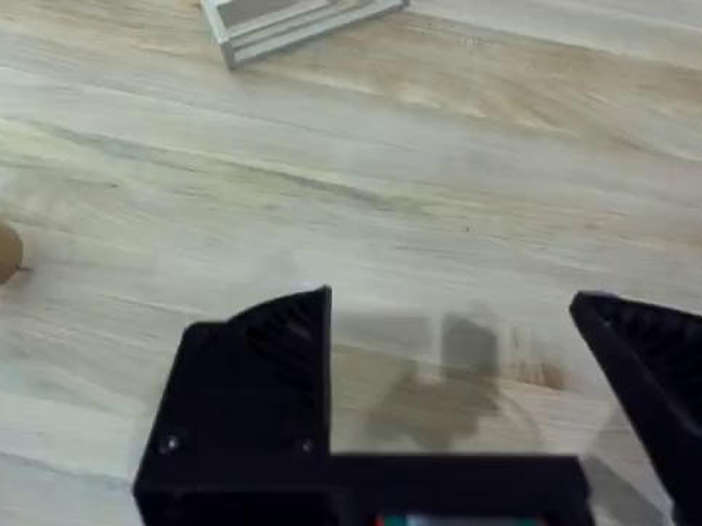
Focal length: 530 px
**Question:** depth of the grey slatted tray at (296, 22)
Measure in centimetres.
**Answer:** 49.9 cm.

**Question:** What's the depth to point (471, 145)? Measure in centimetres.
**Answer:** 49.6 cm.

**Question:** Estimate how far the grey slatted tray at (296, 22) lies from point (380, 367) in the physical scene. Measure in centimetres.
**Answer:** 32.6 cm.

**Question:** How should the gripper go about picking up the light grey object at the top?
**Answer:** Move over to it, then close the jaws gently on one of its raised edges.

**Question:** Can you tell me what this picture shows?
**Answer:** A black gripper with two open jaws is held over a pale wooden surface, with part of a light grey frame-like object at the top and a rounded brown object at the left edge.

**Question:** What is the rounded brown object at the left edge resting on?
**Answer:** The wooden surface.

**Question:** Point (104, 152) is how far from the camera? Measure in centimetres.
**Answer:** 47.9 cm.

